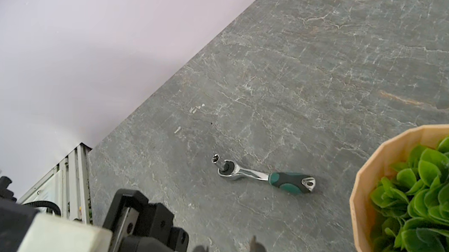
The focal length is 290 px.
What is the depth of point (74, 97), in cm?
66.0
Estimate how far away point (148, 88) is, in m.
0.72
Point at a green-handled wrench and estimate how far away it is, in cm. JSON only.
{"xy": [295, 182], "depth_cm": 36.6}
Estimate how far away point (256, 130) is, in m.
0.47
